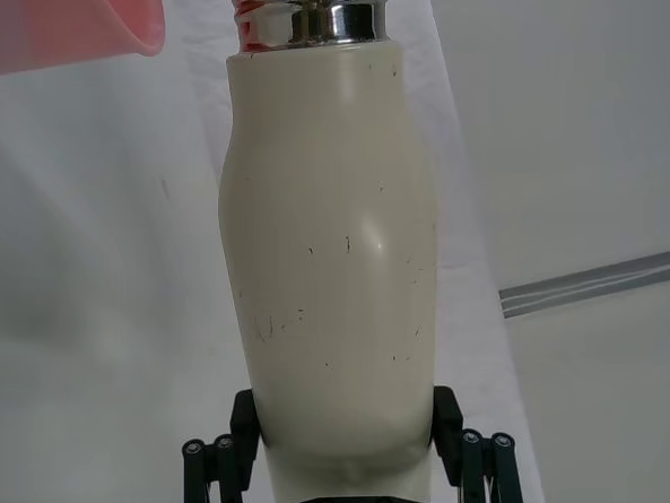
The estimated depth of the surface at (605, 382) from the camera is 74.5 cm.
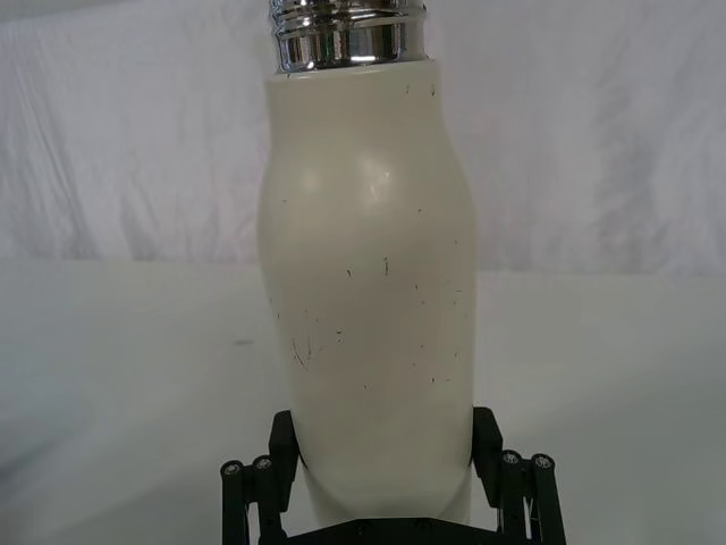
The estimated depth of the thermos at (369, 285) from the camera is 11.4 cm.
